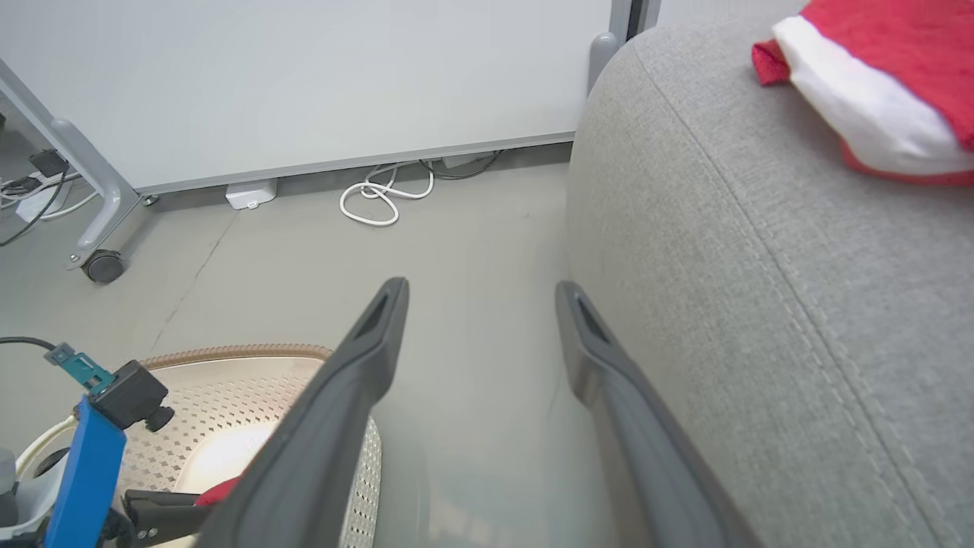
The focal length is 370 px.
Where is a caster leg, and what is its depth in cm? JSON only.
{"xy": [99, 262], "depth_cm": 65.3}
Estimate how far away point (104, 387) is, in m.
0.21
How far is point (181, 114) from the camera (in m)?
0.62
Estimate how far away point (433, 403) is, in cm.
46.8
